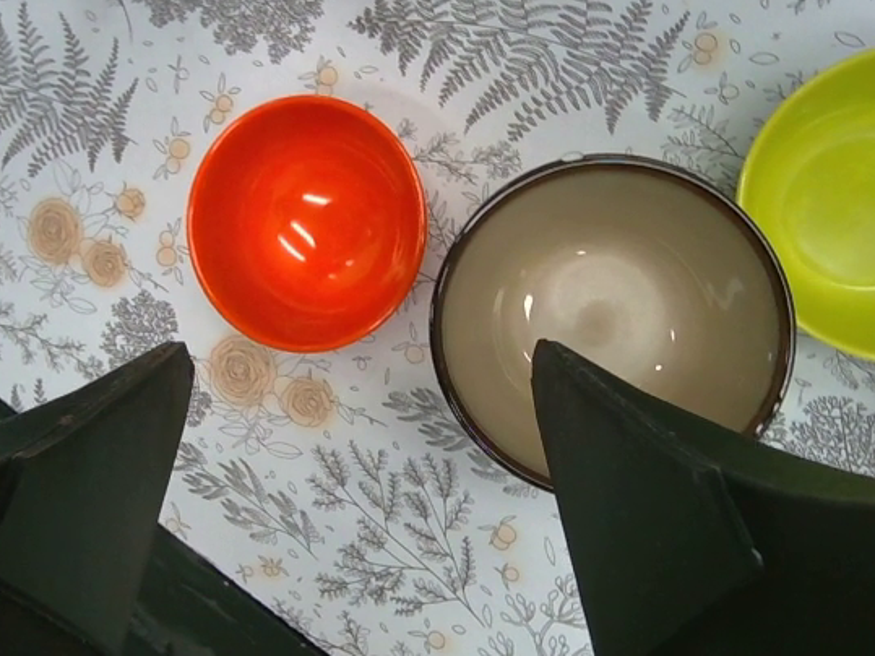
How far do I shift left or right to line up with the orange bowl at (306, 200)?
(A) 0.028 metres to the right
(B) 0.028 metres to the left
B
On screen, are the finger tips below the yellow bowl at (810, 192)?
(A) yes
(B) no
A
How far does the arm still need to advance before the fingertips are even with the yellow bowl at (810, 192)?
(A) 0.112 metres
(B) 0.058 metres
A
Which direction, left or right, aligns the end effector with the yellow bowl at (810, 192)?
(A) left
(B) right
B
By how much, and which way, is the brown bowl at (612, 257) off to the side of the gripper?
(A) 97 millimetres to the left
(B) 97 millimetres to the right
B
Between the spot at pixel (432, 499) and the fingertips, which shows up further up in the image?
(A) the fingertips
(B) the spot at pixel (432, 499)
A
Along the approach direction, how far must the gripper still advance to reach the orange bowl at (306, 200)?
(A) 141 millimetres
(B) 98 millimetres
A
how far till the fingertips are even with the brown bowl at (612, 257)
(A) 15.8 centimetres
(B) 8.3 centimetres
B
